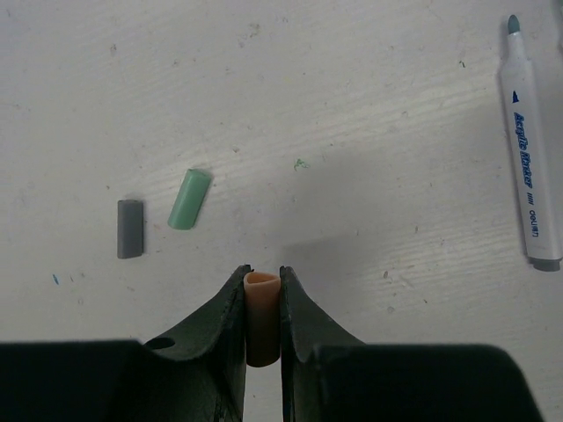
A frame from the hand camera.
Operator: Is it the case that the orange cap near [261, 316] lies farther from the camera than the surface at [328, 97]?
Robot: nope
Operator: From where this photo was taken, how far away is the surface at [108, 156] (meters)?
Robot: It's 0.183 meters away.
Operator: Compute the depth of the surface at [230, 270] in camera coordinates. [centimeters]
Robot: About 18.3 centimeters from the camera.
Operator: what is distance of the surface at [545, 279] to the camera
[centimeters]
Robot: Approximately 16.0 centimeters.
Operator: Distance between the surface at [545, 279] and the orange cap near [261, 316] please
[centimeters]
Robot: ~13.9 centimeters
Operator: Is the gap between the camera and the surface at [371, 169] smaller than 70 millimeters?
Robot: nope
